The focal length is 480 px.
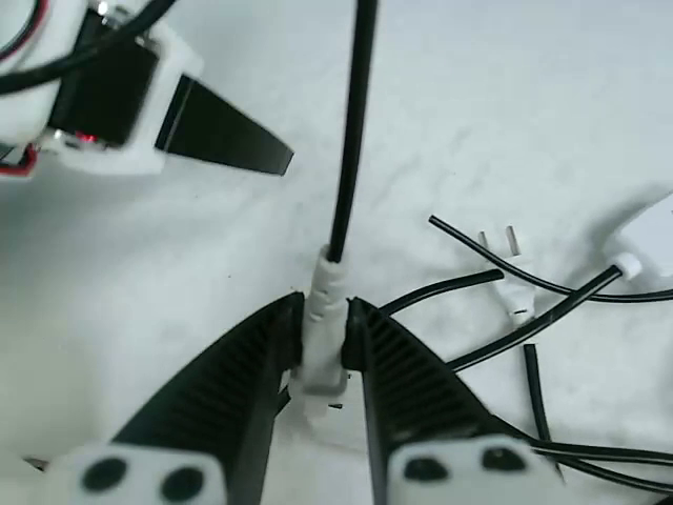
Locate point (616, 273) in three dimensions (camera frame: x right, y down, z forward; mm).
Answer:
(119, 11, 199)

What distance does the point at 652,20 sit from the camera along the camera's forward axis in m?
0.30

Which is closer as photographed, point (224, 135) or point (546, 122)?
point (224, 135)

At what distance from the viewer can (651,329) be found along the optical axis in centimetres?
19.9

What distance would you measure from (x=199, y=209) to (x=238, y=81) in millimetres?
111

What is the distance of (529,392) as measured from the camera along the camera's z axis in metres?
0.19

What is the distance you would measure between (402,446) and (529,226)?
18.0 cm

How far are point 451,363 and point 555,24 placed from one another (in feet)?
0.80

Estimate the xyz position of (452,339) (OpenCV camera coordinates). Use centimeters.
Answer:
(5.3, 4.0, 20.7)

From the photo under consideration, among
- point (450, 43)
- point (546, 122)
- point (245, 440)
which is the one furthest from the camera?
point (450, 43)

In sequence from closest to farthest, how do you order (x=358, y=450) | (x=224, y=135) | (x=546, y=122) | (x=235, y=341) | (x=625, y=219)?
(x=235, y=341)
(x=224, y=135)
(x=358, y=450)
(x=625, y=219)
(x=546, y=122)

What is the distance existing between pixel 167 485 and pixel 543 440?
153mm

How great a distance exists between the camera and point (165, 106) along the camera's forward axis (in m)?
0.13

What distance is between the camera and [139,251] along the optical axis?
254mm

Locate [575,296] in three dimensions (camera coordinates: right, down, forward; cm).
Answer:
(10.0, 2.1, 19.6)

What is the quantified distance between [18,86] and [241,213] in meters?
0.16

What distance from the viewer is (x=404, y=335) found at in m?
0.12

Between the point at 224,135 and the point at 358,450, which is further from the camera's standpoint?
the point at 358,450

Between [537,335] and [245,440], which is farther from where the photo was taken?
[537,335]

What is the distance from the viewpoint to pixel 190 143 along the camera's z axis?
144 millimetres

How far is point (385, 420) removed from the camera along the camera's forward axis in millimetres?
90

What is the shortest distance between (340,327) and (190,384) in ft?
0.14

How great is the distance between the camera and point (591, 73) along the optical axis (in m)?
0.28
